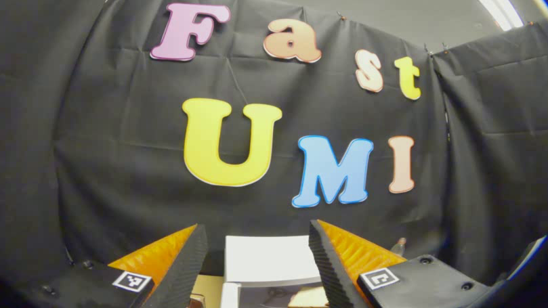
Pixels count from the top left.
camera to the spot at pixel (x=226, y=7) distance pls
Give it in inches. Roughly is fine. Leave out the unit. 29
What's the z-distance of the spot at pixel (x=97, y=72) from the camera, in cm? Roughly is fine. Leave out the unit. 57
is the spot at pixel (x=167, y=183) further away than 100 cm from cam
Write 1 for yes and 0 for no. 0
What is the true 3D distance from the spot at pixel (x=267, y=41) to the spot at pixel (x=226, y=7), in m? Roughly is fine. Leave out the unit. 0.27
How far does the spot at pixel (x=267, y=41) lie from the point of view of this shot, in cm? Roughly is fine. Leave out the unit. 78
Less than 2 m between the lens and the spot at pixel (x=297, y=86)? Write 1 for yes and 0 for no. 1
